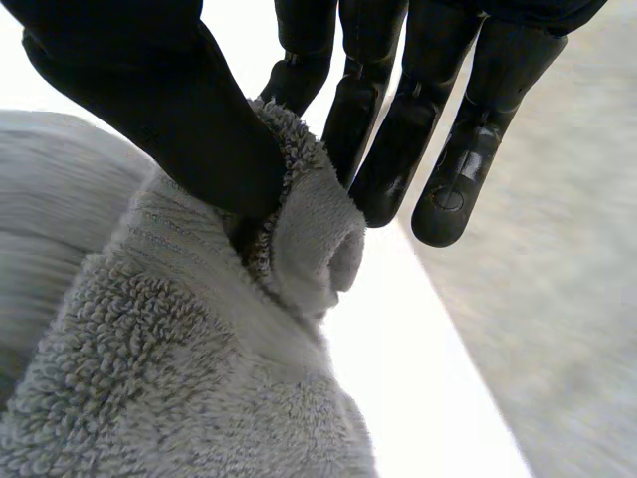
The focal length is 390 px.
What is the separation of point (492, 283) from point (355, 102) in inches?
20.72

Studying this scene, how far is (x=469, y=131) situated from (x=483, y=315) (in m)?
0.528

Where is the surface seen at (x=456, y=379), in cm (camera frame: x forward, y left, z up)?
(46.7, -16.9, -17.3)

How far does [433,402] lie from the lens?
0.374 metres

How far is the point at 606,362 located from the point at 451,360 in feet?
0.606

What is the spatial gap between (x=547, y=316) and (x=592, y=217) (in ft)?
0.487

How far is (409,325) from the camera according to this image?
448mm

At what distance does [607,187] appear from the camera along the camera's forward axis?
0.531m

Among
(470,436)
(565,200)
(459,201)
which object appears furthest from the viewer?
(565,200)

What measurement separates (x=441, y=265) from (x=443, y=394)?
0.278 m

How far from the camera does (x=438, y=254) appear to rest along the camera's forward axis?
657mm

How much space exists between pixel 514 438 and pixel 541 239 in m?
0.274

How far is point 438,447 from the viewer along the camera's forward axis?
1.075 feet

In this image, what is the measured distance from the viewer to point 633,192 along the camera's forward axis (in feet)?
1.676

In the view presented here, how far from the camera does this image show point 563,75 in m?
0.619

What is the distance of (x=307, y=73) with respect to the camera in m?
0.147

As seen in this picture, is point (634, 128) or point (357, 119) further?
point (634, 128)

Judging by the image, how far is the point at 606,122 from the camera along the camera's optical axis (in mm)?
558

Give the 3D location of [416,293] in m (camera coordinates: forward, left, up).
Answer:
(0.549, -0.142, -0.080)

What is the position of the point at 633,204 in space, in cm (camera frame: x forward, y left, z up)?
(50.7, -41.6, 4.1)

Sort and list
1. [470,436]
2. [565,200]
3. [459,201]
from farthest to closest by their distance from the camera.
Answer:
[565,200]
[470,436]
[459,201]
